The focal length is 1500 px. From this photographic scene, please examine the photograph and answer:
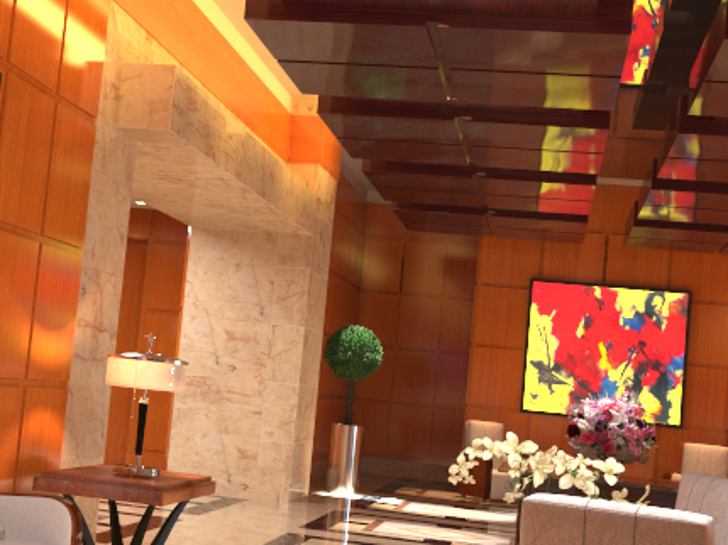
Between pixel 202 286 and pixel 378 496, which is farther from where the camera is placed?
pixel 378 496

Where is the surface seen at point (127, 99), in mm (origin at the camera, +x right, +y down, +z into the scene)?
(-1518, -1119, 9550)

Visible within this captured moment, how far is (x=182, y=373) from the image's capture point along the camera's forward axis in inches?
327

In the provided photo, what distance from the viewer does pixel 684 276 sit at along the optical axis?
64.9 ft

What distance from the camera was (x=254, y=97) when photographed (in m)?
13.7

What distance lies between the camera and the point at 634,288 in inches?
778

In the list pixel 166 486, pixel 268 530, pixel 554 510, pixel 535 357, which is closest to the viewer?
pixel 554 510

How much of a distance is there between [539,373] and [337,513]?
5.82 m

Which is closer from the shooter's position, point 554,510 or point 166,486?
point 554,510

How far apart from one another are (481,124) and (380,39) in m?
2.64

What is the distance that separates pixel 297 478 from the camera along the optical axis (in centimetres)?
1582

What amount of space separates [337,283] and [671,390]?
4.41 meters

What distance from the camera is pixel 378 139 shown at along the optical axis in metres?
12.6

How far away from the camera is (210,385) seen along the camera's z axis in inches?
613

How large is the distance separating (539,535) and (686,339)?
1547cm

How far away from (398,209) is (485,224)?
1.24 meters

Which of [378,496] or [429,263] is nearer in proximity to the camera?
[378,496]

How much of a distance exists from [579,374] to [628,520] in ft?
50.7

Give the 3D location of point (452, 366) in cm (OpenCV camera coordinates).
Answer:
(127, 136, 2219)

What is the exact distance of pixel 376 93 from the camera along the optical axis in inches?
417

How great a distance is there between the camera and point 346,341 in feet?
57.7

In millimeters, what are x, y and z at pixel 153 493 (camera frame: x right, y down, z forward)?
(-1102, 1158, 7815)

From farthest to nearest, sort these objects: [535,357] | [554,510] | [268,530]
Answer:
[535,357] > [268,530] > [554,510]
